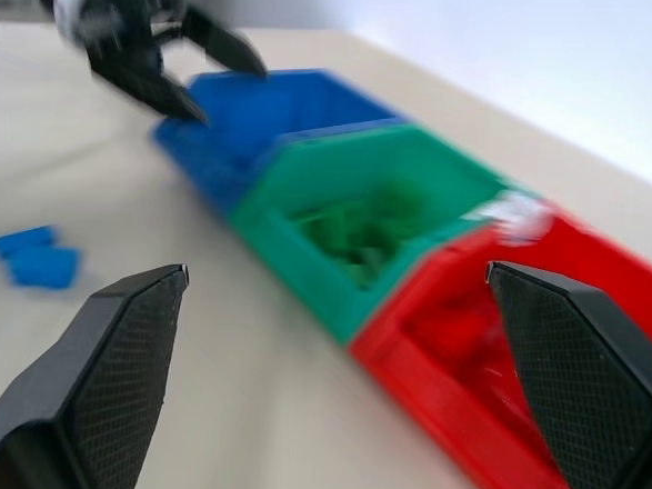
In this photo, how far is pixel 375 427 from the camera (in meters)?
0.226

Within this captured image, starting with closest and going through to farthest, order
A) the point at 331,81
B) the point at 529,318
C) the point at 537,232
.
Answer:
the point at 529,318 < the point at 537,232 < the point at 331,81

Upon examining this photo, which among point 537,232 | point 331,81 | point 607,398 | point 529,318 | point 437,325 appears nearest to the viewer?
point 607,398

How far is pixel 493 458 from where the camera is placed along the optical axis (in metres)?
0.197

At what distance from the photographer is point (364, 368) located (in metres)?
0.255

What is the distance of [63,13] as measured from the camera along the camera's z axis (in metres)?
0.246

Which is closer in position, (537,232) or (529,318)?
(529,318)

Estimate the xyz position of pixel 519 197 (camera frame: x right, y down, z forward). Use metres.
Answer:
(0.132, -0.032, 0.300)

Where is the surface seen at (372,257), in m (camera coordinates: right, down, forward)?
(0.032, 0.009, 0.306)

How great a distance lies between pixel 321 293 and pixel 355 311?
0.077 feet

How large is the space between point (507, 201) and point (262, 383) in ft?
0.634

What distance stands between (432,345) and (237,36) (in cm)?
26.3

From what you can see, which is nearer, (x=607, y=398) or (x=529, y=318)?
(x=607, y=398)

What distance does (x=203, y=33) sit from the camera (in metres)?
0.320

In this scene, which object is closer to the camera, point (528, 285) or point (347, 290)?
point (528, 285)

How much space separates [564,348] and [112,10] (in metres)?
0.288

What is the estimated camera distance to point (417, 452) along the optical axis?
220mm

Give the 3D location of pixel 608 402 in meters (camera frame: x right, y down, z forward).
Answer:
(0.041, 0.023, 0.063)

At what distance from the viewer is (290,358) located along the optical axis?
0.818 feet

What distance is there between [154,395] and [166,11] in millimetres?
284

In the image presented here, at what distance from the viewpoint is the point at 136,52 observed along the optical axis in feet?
0.849

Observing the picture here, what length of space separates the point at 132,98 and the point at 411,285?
197 millimetres

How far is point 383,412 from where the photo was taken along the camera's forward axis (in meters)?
0.234
